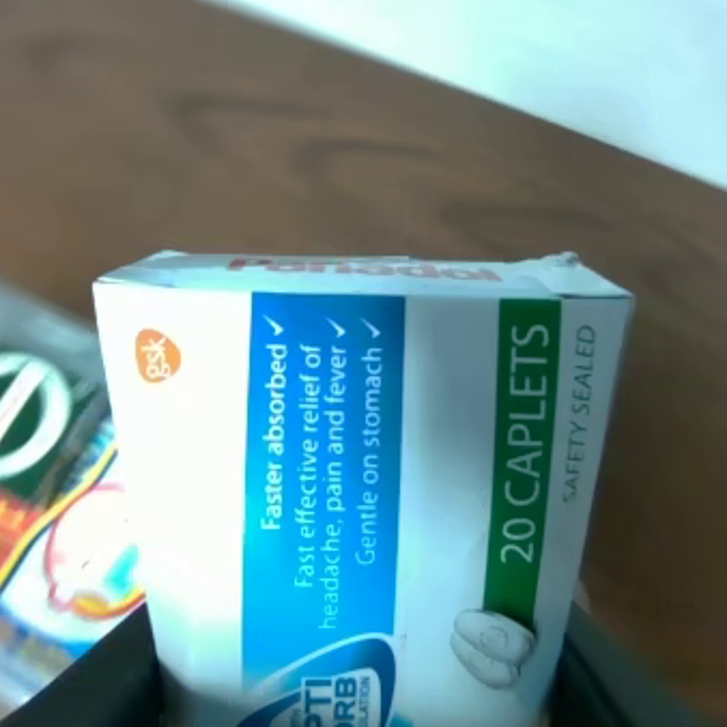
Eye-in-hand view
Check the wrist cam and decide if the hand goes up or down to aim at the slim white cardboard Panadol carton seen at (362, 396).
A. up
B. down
A

